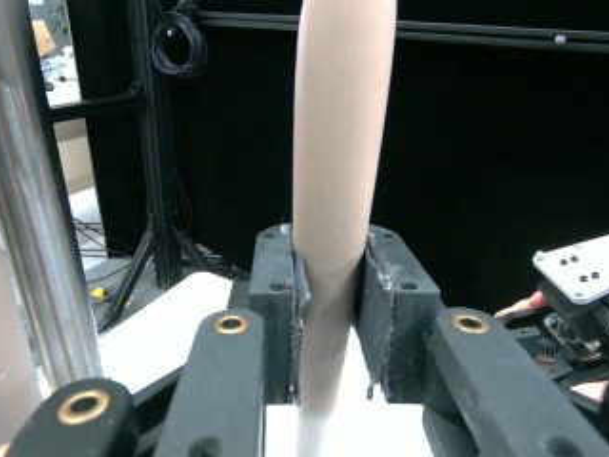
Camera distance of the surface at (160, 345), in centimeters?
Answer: 55.3 cm
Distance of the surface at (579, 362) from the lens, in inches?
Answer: 11.0 in
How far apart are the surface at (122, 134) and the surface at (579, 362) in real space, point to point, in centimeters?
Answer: 143.8 cm
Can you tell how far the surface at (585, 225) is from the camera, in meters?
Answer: 0.744 m
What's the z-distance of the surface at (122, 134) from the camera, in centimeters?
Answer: 139.4 cm
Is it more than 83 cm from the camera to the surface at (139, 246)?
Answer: yes
